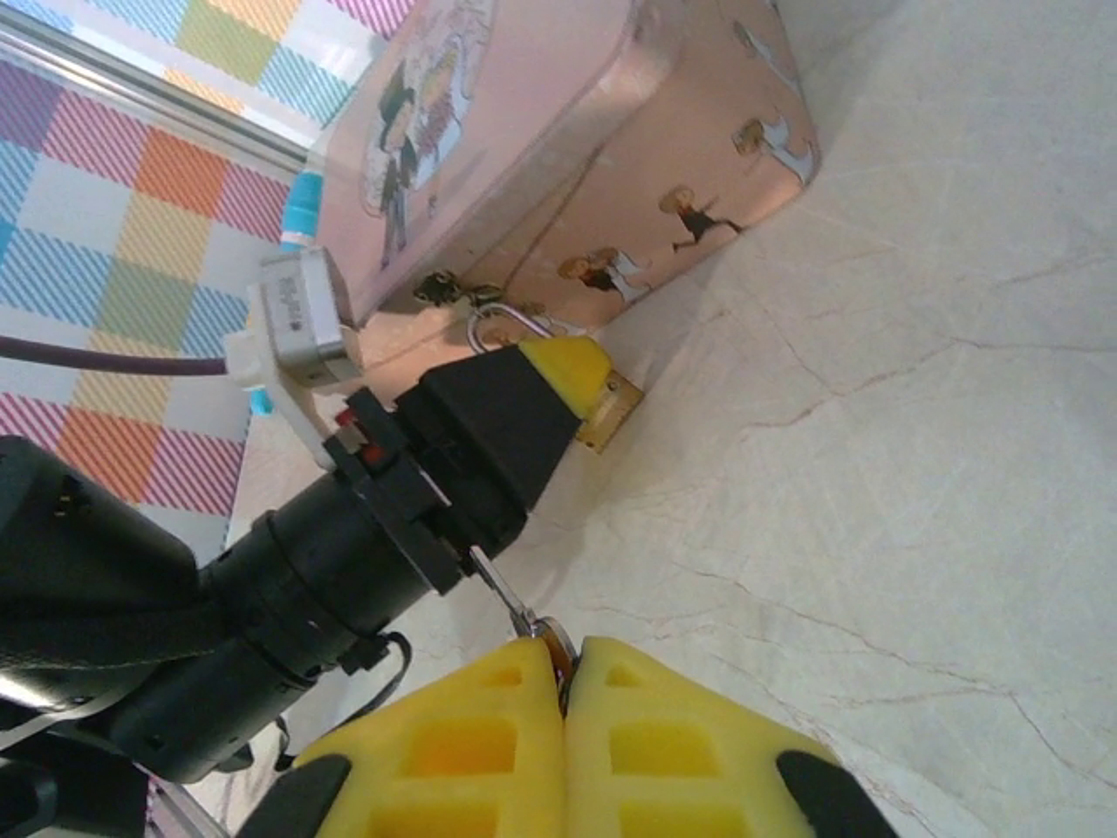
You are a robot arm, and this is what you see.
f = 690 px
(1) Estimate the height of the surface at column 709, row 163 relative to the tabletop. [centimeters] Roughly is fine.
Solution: It's 4 centimeters up.
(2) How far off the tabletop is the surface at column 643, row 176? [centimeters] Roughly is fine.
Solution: It's 5 centimeters up.
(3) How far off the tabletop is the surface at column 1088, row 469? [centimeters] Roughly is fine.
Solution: Its height is 0 centimeters.
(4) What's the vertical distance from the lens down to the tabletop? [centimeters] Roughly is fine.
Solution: It's 18 centimeters up.
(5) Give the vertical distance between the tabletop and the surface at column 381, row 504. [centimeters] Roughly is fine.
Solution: Its height is 10 centimeters.
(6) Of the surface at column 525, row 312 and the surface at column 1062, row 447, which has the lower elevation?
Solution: It's the surface at column 1062, row 447.
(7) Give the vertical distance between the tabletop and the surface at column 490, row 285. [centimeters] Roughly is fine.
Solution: It's 6 centimeters up.
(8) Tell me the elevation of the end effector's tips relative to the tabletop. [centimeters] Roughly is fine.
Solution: I'd estimate 12 centimeters.
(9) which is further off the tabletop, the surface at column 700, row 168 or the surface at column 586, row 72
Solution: The surface at column 586, row 72 is higher.
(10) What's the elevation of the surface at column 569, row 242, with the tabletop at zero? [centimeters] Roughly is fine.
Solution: Its height is 5 centimeters.
